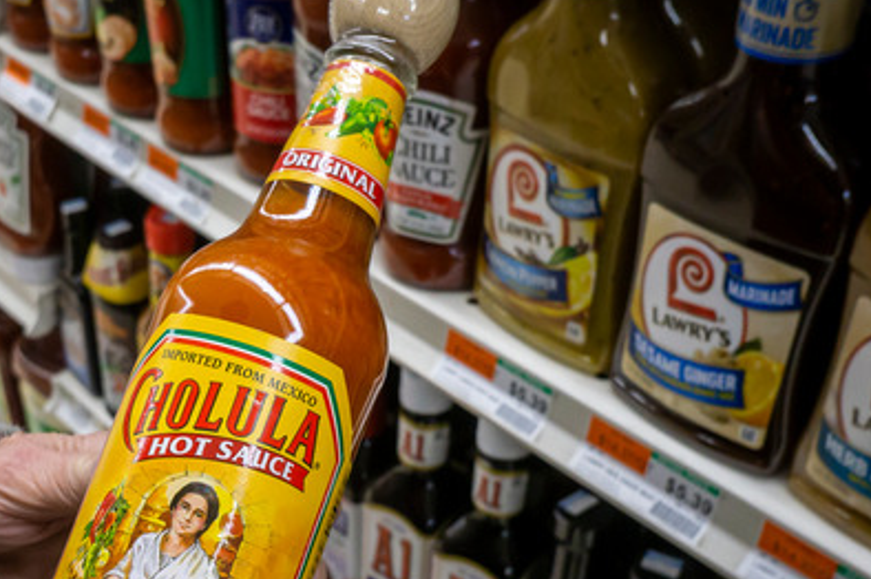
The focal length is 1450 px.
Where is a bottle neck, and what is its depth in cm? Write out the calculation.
Location: (339, 153)
Endpoints: (306, 244), (383, 36)
Span in the image = √((383 − 306)² + (244 − 36)²) = 222 px
Physical span ≈ 5.7 cm
Distance = focal length × physical span / span in the image = 1450 × 5.7 / 222 = 37.2 cm
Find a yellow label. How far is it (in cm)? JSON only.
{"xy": [186, 560], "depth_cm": 34.7}
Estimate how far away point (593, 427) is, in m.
0.464
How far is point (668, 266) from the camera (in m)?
0.426
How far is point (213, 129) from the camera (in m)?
0.583
